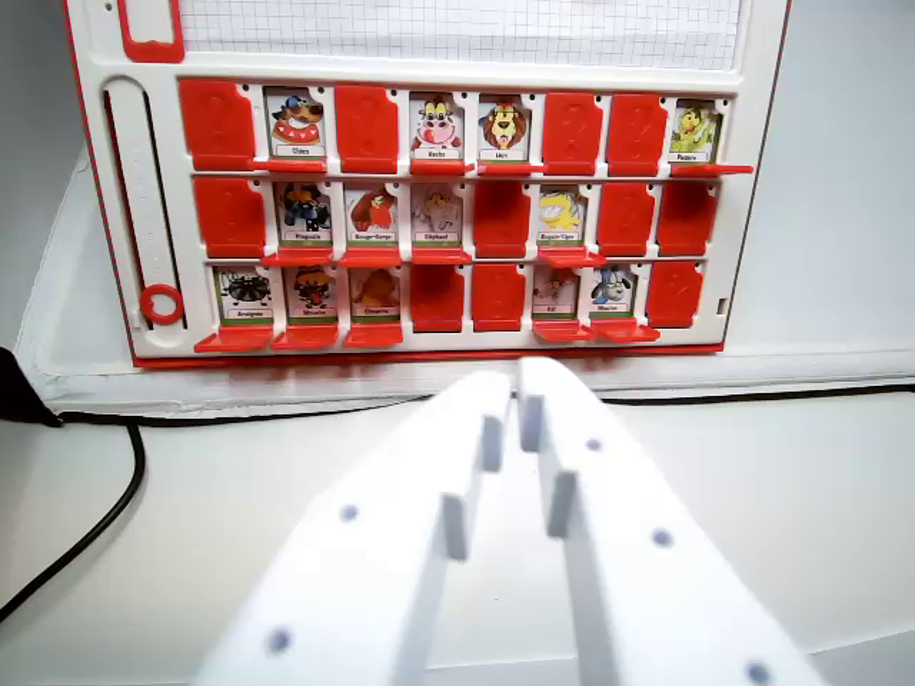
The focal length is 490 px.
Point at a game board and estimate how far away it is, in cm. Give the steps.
Pixel: (429, 186)
Opposite edges: (97, 182), (754, 182)
Size in pixels = 754 - 97 = 657 px
Actual size ≈ 31.4 cm
Depth = focal length × actual size / size in pixels = 490 × 31.4 / 657 = 23.4 cm
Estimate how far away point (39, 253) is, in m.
0.275
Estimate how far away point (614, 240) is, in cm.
25.7
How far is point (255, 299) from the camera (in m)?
0.252
